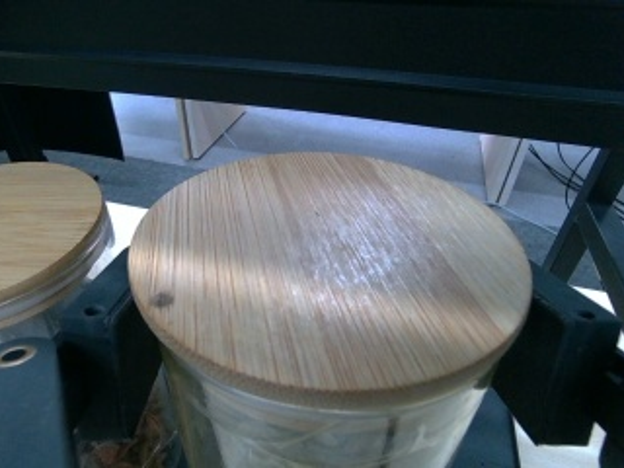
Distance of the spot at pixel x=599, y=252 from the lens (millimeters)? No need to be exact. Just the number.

170

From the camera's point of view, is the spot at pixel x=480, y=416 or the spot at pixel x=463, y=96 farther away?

spot at pixel x=480, y=416

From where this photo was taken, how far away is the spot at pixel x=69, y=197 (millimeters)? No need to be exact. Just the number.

126

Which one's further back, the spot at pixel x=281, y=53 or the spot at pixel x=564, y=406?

spot at pixel x=281, y=53

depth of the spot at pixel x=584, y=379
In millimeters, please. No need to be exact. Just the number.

68

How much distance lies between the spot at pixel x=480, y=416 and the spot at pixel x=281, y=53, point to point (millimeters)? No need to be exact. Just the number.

218

